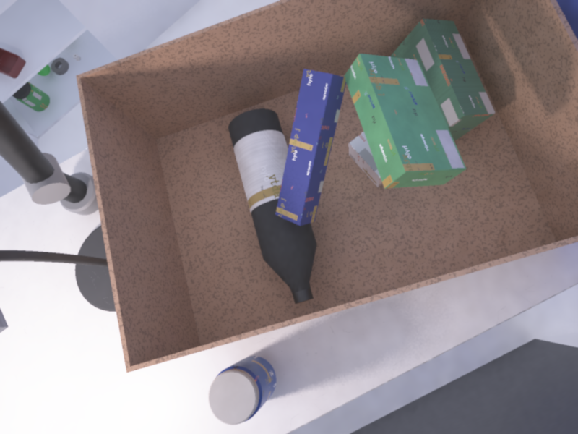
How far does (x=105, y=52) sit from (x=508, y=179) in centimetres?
159.4

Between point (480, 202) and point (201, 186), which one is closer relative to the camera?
point (480, 202)

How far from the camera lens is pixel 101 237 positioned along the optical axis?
71.6 cm

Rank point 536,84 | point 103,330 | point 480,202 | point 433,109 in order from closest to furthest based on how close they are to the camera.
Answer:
point 433,109 → point 536,84 → point 480,202 → point 103,330

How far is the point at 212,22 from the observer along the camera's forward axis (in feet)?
5.188

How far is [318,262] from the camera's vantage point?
66.1 cm

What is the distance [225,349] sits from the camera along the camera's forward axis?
659mm

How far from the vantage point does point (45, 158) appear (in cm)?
60.6

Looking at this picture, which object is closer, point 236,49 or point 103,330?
point 236,49

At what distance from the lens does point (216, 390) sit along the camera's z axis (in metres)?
0.525

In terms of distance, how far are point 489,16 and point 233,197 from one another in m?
0.494

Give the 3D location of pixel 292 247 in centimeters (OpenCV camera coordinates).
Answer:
(0.6, 4.4, 58.6)

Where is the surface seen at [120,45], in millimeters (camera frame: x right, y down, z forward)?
(-643, -651, 1516)

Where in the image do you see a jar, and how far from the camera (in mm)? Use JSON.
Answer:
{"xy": [241, 390], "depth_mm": 520}

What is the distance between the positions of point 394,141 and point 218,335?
428 mm

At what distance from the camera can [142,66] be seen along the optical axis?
561 mm

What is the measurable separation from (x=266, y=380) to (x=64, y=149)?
1405mm

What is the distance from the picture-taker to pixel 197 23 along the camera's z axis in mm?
1592

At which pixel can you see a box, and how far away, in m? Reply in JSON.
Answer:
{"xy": [310, 145], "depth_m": 0.519}
